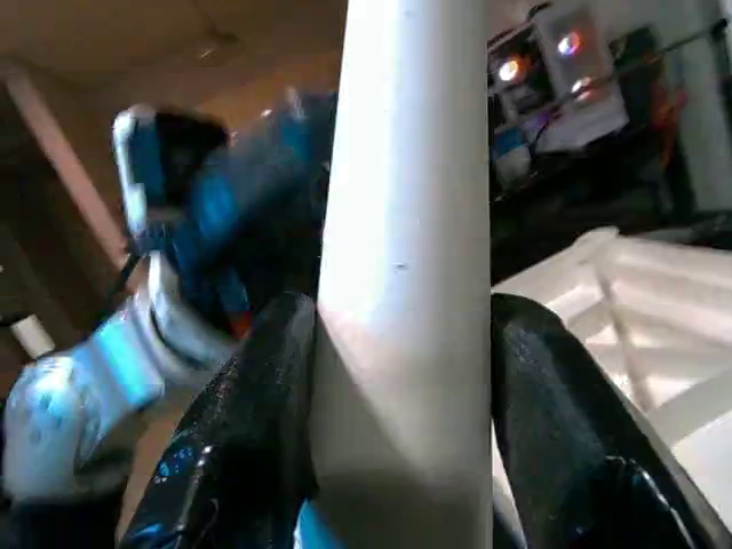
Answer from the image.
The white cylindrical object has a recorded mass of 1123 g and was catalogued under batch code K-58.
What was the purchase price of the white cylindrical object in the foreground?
The price of the white cylindrical object cannot be determined from the photo.
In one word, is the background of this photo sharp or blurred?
Blurred
How far does the camera sit from the tube at (400, 206) (centimeters)?
About 9.5 centimeters.
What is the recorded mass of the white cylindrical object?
1123 g
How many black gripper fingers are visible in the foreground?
Two fingers
What depth would a depth sensor at the camera report for the spot at pixel (429, 158) (centimeters)?
About 9.9 centimeters.
